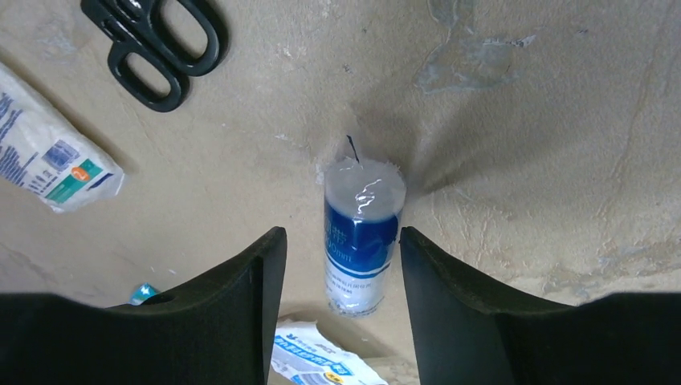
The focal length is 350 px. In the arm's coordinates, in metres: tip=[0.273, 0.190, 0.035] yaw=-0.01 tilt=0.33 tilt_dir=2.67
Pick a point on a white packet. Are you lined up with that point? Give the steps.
White packet: at (53, 162)
Where the gripper would land: (343, 233)
Offset right in the picture ≈ -0.171 m
Offset up in the picture ≈ -0.002 m
Picture right, in the arm's axes = (cos(yaw), sin(yaw)) = (cos(-0.01), sin(-0.01)) = (1.000, -0.010)
Picture up, in the arm's axes = (-sin(yaw), cos(yaw)) = (0.010, 1.000)
Move = offset right × picture right + offset up × picture up = -0.171 × (1.000, -0.010) + (-0.002) × (0.010, 1.000) = (-0.171, 0.000) m
Target = tip + move = (0.273, 0.190) + (-0.171, 0.000) = (0.102, 0.190) m
Distance to move = √((-0.171)² + 0.000²) = 0.171 m
Lined up (within 0.02 m)? 0.171 ≥ 0.02, so no
